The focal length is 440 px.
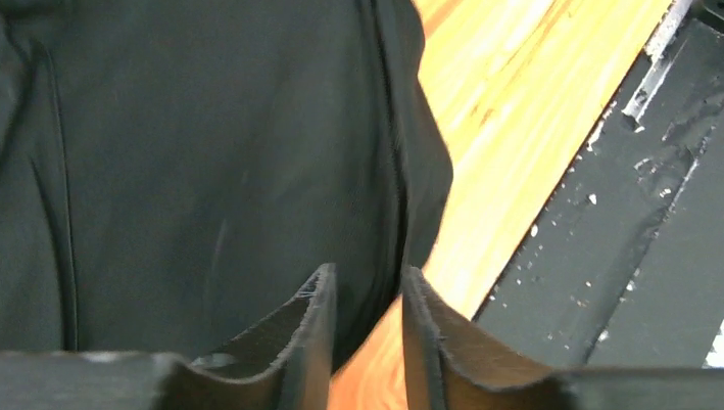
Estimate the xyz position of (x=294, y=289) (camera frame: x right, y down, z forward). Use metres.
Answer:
(-0.037, 0.047, 0.243)

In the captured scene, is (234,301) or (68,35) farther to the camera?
(68,35)

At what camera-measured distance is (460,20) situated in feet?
0.997

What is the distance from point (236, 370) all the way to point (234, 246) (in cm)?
19.3

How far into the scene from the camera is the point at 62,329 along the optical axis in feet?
0.764

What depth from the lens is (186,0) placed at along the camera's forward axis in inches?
11.81

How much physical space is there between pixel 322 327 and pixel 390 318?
0.139 meters

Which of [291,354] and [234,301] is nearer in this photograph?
[291,354]

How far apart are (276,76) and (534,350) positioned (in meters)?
0.224

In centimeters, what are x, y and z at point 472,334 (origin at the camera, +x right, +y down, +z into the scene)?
(2.2, 2.6, 8.8)

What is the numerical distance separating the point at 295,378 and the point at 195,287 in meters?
0.188

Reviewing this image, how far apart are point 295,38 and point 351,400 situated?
0.223 metres

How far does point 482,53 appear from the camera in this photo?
29.6cm

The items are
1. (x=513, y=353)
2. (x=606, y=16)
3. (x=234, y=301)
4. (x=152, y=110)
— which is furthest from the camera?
(x=606, y=16)

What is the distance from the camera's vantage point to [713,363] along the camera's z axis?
9.13 inches

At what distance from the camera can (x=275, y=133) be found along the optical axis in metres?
0.271

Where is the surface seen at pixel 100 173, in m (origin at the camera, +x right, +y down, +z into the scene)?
(-0.152, -0.018, 0.259)

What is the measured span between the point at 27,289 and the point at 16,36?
0.159m

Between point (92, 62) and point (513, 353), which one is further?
point (92, 62)

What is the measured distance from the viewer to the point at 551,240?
25.5 cm

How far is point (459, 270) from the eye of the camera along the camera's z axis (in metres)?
0.250

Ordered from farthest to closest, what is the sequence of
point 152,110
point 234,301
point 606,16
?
point 606,16, point 152,110, point 234,301

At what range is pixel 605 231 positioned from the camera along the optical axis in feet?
0.844
